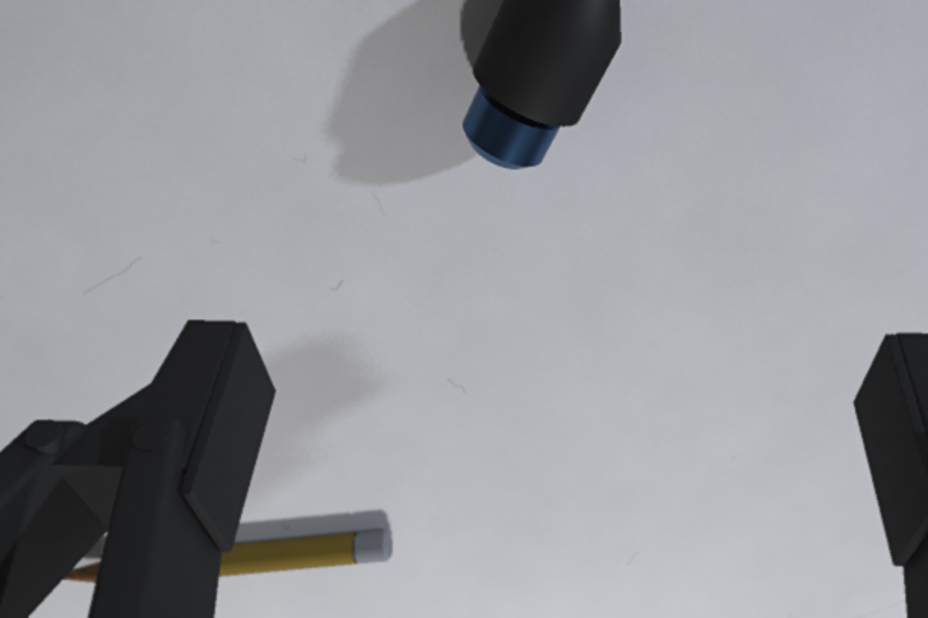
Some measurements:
Moving straight along its axis, the tool tip reaches the level of the pen at pixel x=288, y=555 after 0.7 inches.
Among the plug at pixel x=542, y=62 and point x=513, y=499, the end effector's fingertips are closer to the plug at pixel x=542, y=62.
Relative to the end effector, the pen at pixel x=288, y=555 falls on the left.
